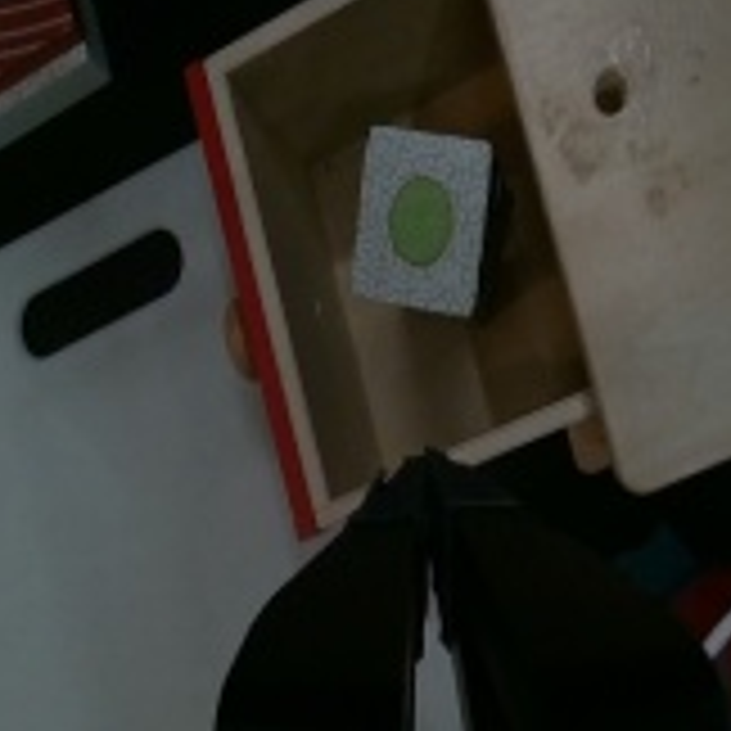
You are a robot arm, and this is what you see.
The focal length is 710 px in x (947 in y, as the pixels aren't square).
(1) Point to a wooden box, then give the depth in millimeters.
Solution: x=710, y=101, 177 mm
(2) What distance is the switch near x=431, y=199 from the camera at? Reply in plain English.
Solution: I'd need a view that shows the switch, and this one doesn't.
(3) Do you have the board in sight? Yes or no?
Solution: yes
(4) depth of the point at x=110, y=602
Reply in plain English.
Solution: The distance from the camera to the point at x=110, y=602 comes out to 316 mm.
